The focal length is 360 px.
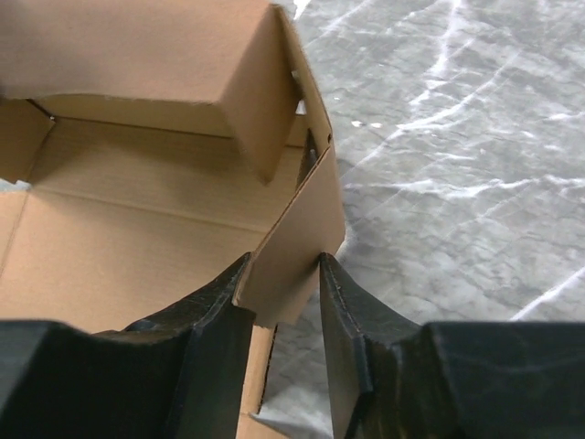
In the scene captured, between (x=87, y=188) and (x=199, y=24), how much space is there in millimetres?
152

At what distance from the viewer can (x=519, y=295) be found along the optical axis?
6.59 inches

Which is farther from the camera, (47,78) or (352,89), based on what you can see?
(352,89)

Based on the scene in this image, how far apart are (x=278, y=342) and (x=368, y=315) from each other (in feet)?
0.367

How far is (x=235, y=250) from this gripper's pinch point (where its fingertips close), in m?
0.053

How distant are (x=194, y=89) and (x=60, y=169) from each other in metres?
0.172

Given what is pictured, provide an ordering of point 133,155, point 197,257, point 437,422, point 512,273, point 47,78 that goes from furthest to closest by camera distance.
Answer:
point 133,155 → point 197,257 → point 512,273 → point 47,78 → point 437,422

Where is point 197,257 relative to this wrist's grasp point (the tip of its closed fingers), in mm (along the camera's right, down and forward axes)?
(-50, 3, 47)

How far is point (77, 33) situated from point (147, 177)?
10.5 centimetres

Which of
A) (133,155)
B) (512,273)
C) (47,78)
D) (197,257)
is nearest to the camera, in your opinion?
(47,78)

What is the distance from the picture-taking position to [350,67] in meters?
0.206

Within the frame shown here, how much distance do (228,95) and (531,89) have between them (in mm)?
167

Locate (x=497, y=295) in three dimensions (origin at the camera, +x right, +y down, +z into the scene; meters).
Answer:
(0.094, 0.037, 0.169)

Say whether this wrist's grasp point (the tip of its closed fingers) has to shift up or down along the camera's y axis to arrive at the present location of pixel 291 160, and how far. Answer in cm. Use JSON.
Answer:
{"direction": "up", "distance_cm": 5.0}

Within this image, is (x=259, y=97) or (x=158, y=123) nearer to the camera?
(x=259, y=97)

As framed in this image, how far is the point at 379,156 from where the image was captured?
19.2 centimetres

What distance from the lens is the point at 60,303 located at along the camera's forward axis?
206 millimetres

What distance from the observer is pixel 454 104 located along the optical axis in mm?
191

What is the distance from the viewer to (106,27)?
0.379ft

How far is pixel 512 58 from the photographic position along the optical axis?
0.623 ft

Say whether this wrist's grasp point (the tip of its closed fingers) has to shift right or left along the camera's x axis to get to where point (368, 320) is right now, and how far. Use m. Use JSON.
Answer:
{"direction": "right", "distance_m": 0.021}

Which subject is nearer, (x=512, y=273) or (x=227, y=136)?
(x=512, y=273)

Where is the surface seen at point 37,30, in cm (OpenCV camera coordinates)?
(-9.0, -6.4, 12.2)

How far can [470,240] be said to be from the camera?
176 millimetres

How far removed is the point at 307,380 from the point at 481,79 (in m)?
0.181

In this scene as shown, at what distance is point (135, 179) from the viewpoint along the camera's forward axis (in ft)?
0.704

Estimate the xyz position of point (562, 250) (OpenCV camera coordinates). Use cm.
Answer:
(12.4, 1.5, 16.8)
